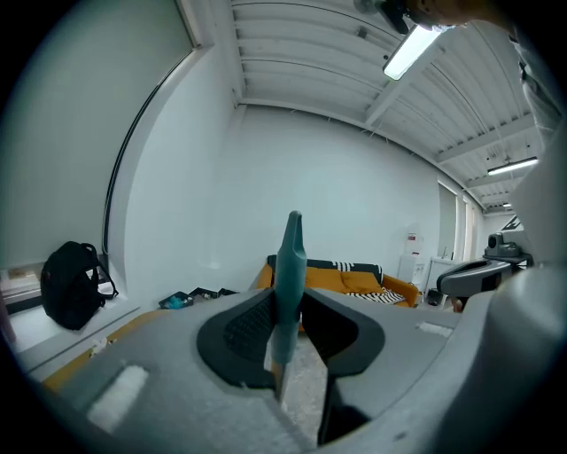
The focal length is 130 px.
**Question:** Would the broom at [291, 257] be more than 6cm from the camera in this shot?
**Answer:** yes

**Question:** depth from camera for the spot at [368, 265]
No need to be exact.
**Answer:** Depth: 162cm.

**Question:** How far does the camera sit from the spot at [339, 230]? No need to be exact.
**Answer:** About 165cm.

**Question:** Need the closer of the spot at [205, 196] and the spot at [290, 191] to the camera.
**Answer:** The spot at [205, 196], I think.

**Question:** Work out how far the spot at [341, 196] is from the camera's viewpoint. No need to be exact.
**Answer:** Looks like 166cm.

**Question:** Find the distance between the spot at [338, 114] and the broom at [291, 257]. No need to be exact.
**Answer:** roughly 226cm

